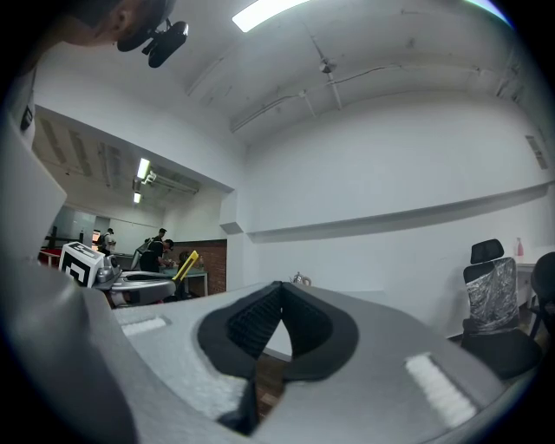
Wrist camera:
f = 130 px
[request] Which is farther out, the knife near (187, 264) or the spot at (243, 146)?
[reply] The spot at (243, 146)
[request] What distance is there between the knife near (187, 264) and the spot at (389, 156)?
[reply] 158 cm
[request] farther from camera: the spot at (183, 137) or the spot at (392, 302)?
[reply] The spot at (183, 137)
